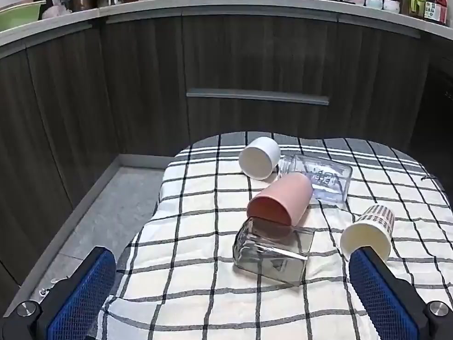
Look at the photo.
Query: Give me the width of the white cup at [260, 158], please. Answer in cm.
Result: 6.8 centimeters
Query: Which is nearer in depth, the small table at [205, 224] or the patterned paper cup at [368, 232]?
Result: the patterned paper cup
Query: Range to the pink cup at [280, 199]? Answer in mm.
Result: 379 millimeters
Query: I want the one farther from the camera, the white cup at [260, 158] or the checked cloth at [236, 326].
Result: the white cup
